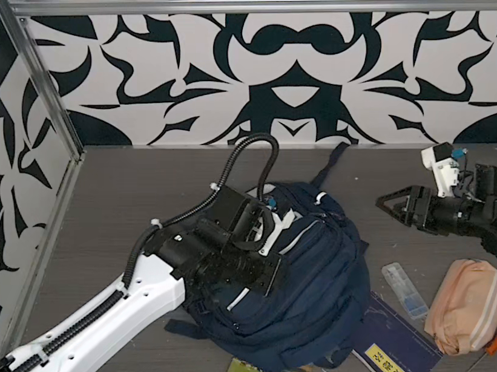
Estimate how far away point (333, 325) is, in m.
0.722
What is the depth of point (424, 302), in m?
0.940
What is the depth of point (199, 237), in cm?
59.9
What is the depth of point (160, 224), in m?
0.587
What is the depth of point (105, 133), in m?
1.247
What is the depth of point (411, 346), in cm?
88.6
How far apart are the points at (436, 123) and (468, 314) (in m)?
0.546
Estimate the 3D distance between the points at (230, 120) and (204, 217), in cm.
66.0
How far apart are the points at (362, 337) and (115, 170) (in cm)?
76.3
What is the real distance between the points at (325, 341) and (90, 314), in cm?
38.2
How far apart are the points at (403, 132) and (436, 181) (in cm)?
55.5
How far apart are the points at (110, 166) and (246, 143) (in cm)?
75.6
